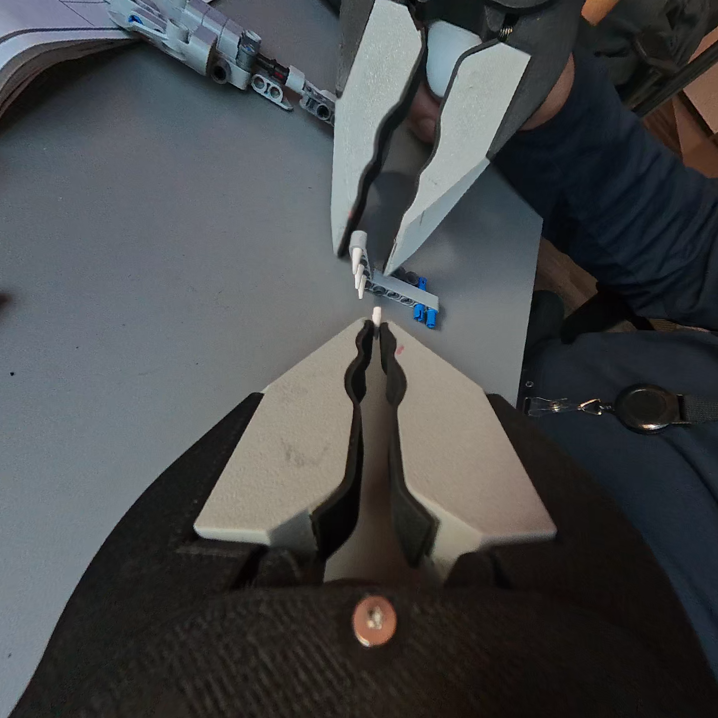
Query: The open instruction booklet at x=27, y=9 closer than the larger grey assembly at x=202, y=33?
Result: yes
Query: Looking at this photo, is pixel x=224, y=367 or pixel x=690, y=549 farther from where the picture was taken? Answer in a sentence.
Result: I think pixel x=690, y=549.
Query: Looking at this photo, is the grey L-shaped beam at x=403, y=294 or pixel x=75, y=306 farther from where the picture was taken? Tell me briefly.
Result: The grey L-shaped beam at x=403, y=294, by depth.
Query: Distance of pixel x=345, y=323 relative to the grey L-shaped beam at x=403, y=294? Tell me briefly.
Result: roughly 35 mm
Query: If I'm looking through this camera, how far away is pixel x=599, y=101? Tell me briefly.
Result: 232 mm.
